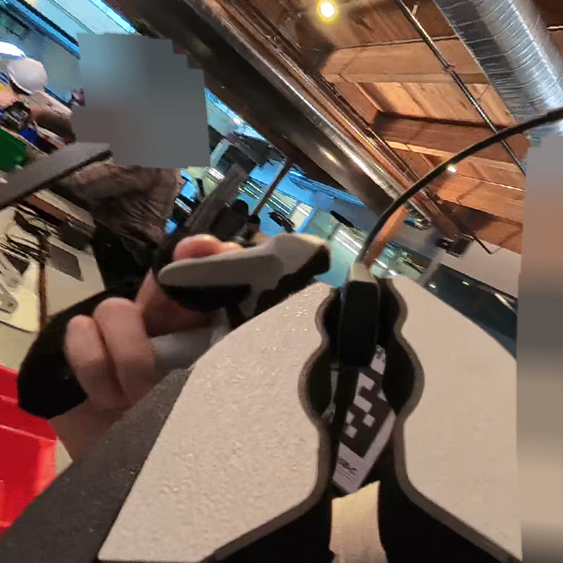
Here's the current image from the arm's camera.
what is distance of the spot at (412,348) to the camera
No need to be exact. 10 cm.
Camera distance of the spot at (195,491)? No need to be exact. 7 cm.
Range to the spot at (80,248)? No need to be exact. 179 cm.
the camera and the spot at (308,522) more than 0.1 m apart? Nope.
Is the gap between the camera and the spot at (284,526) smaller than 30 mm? Nope.
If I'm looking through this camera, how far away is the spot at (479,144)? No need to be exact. 115 cm.
